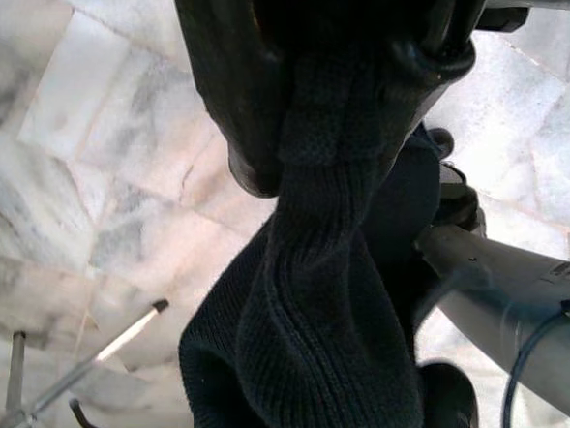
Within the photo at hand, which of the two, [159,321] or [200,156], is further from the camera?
[159,321]

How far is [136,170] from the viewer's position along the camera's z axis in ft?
2.63

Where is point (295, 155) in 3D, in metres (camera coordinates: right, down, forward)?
(0.002, -0.009, 0.059)

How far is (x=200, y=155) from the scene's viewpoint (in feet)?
2.58

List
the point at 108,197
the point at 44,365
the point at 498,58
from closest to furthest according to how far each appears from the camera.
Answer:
the point at 498,58, the point at 108,197, the point at 44,365

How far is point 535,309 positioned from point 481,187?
1.950 feet

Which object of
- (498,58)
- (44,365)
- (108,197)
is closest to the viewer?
(498,58)

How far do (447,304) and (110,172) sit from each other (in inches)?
28.18

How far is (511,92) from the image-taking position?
70.6 centimetres

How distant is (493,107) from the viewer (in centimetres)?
71.9

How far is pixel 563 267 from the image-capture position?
0.28 m

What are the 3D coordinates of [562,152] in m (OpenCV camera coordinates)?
(0.545, -0.121, 0.749)

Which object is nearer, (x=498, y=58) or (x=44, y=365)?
(x=498, y=58)

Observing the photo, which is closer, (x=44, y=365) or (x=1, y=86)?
(x=1, y=86)

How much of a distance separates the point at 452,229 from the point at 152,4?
24.72 inches

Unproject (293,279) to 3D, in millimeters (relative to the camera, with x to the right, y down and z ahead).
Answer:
(1, 10, 61)

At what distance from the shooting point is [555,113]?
719mm

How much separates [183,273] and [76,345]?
1.302 ft

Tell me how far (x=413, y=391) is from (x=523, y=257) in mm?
289

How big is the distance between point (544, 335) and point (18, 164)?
946 millimetres

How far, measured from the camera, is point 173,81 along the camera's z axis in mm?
728

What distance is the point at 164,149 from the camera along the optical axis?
78.2 cm

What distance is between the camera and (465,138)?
744 mm
